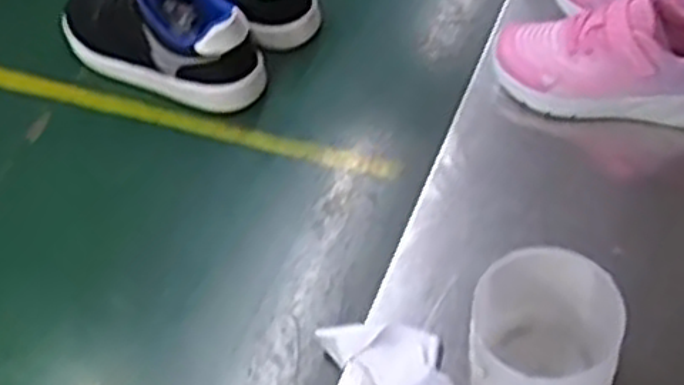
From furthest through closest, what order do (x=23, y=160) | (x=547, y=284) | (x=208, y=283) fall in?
(x=23, y=160)
(x=208, y=283)
(x=547, y=284)

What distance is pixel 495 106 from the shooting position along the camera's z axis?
2.558 ft

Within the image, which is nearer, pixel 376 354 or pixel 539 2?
pixel 376 354

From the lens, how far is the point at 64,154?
2.727ft

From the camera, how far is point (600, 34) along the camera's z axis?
0.717 m

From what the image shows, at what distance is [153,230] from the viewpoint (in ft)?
2.525

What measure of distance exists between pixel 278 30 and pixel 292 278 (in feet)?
0.835

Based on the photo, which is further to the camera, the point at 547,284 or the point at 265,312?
the point at 265,312

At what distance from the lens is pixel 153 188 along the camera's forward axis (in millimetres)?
793

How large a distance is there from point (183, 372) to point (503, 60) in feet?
1.175

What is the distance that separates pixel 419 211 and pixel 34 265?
318mm

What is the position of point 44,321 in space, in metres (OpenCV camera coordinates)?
(-0.233, 0.101, 0.735)

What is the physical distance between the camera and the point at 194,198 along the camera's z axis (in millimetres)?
783

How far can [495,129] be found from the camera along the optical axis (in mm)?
769

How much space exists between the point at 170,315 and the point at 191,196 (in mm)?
111

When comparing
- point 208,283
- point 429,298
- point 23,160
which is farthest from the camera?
point 23,160

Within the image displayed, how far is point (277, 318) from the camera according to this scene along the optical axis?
708mm

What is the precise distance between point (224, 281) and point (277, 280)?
4.2cm

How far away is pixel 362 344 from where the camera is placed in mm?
648

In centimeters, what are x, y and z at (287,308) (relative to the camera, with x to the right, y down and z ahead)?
(-4.2, 8.9, 71.4)

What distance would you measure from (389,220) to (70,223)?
268mm

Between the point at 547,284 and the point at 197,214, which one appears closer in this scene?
the point at 547,284

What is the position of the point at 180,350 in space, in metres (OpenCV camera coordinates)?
(-0.122, 0.119, 0.705)
